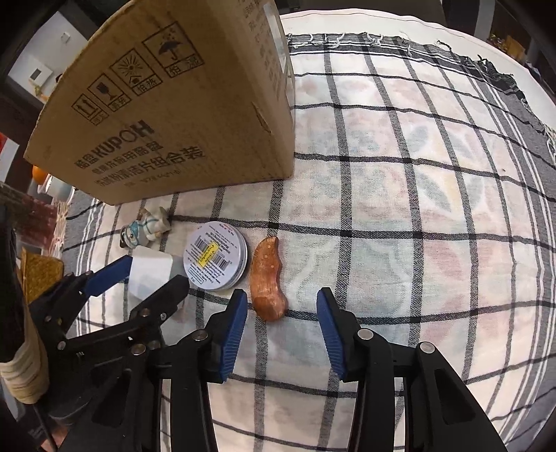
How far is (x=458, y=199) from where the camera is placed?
0.124m

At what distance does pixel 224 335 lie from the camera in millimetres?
78

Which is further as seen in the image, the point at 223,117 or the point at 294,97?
the point at 294,97

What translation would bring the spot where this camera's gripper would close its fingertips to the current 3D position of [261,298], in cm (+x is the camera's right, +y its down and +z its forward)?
(-1.4, 0.2, 0.7)

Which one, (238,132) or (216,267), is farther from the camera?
(216,267)

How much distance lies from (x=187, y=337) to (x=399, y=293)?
0.126 meters

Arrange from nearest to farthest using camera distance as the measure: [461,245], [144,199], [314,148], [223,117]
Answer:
[223,117] < [461,245] < [314,148] < [144,199]

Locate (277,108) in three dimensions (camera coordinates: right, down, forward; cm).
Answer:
(-0.2, -7.4, 10.4)

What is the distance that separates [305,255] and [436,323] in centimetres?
10.8

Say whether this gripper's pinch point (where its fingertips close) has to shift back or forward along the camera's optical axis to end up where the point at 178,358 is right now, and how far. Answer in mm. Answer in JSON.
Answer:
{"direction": "back", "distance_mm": 67}

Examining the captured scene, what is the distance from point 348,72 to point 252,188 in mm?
177

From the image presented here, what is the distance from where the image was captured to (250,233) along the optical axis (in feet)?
0.520

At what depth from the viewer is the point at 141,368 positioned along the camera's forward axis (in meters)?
0.054

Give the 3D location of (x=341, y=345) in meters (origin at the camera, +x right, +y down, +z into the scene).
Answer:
(0.022, 0.039, 0.071)

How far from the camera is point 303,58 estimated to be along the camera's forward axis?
0.198 m

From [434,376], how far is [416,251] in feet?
0.321

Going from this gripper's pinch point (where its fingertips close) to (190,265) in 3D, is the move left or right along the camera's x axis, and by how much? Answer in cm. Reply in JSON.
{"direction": "left", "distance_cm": 6.7}

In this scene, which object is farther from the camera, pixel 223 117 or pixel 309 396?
pixel 309 396

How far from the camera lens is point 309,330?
0.133 m

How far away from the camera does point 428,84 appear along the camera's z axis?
152 millimetres

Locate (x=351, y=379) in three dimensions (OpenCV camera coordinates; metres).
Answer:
(0.025, 0.050, 0.061)

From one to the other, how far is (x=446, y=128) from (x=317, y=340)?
8.59 inches

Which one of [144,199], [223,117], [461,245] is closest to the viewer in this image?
[223,117]

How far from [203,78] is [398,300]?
16.3 cm

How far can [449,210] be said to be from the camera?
0.125 meters

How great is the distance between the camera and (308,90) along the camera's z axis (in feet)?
0.591

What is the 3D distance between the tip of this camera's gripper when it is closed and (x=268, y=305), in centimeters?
1.2
